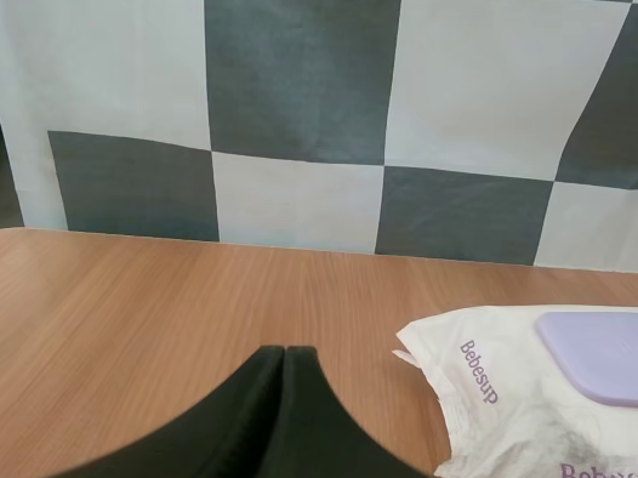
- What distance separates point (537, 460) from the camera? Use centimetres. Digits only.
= 19.7
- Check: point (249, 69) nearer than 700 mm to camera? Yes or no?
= yes
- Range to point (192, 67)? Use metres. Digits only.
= 0.393
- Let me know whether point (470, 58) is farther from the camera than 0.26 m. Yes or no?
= yes
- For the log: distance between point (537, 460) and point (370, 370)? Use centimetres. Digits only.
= 13.8
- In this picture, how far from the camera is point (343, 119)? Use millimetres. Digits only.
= 407
